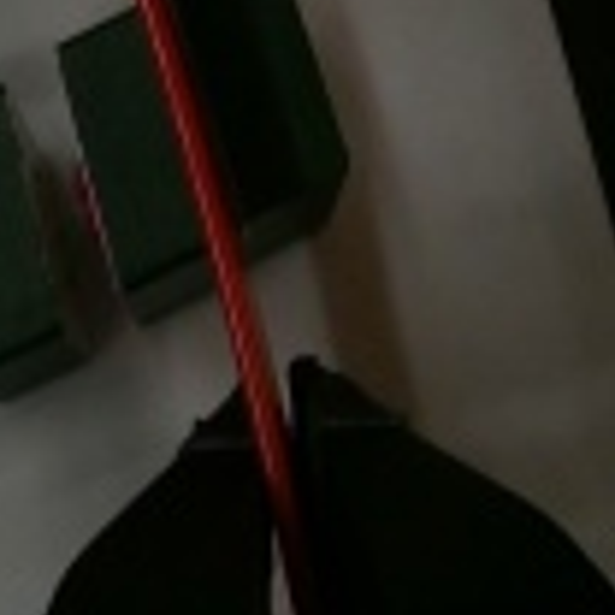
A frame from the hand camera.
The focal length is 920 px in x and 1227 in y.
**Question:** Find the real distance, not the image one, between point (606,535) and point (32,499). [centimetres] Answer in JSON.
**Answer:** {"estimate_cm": 12.3}

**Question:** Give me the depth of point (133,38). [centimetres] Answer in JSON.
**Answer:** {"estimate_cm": 16.5}

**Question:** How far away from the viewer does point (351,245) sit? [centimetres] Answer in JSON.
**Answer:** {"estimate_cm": 20.4}

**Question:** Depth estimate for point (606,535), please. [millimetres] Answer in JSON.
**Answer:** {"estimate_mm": 201}

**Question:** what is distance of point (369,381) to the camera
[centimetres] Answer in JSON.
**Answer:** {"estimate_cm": 20.1}

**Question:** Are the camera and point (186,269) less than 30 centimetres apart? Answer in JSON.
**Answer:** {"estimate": true}

